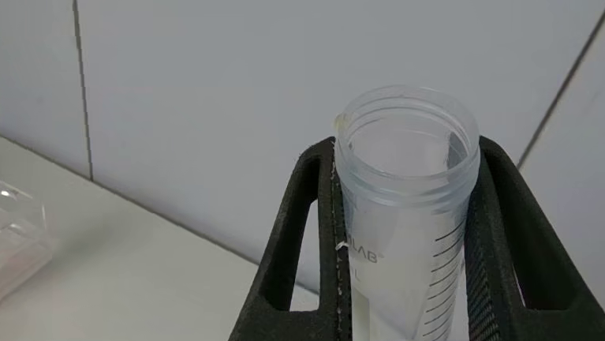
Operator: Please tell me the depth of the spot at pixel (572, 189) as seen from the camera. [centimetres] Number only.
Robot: 35.3
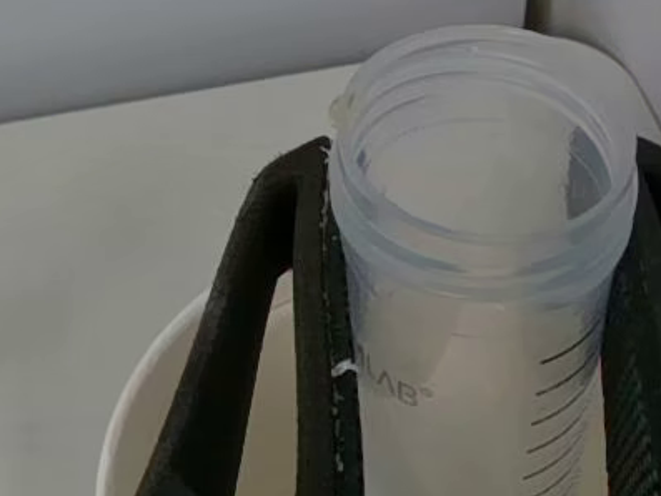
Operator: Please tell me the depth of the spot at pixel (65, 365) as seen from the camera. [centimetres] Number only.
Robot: 26.3
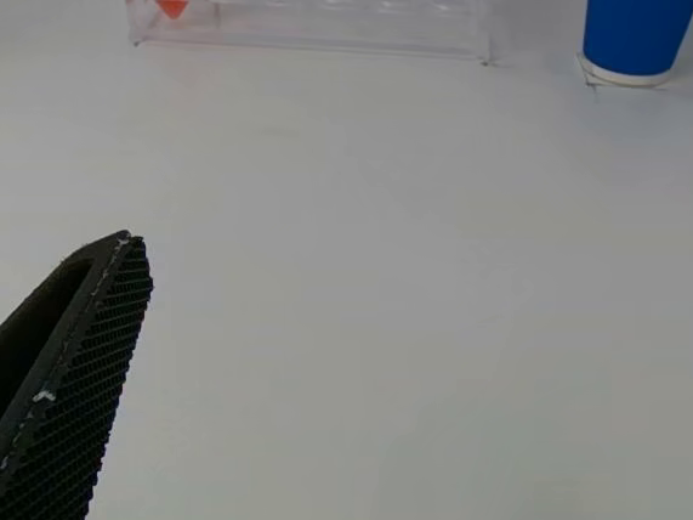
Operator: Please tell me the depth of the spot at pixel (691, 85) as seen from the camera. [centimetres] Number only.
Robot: 50.4
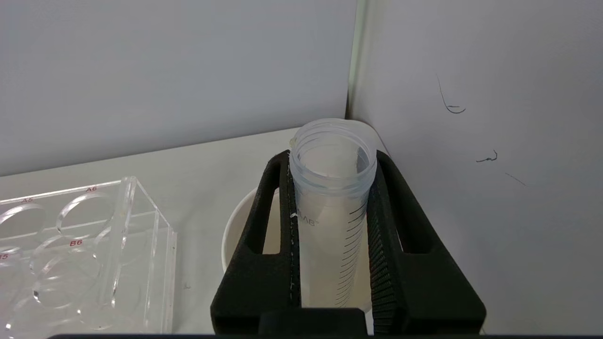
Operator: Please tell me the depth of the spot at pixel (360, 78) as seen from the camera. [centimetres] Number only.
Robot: 30.7
